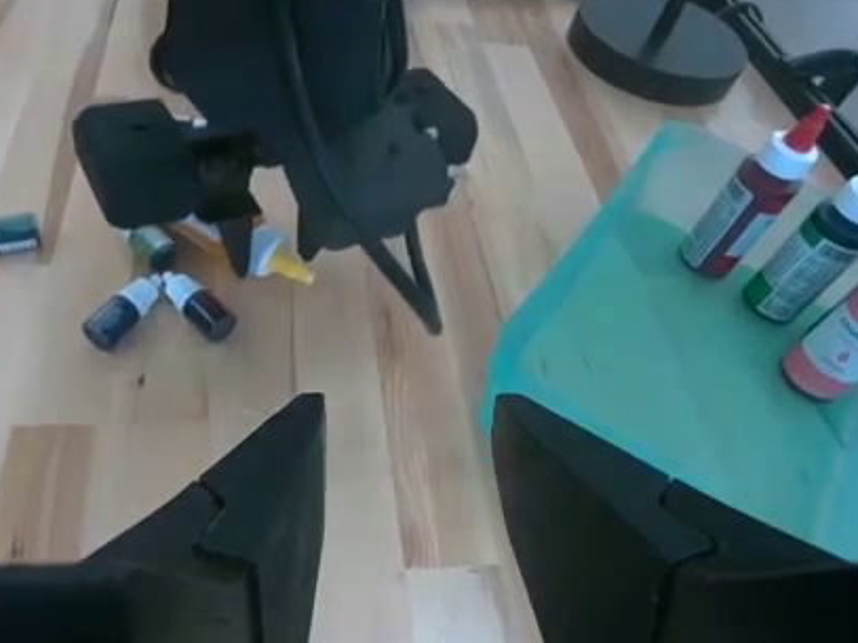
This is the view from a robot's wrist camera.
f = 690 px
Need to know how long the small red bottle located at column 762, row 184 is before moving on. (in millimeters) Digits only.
117
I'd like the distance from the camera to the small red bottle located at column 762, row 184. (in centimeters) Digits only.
38.8
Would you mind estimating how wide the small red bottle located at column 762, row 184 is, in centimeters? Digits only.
3.3
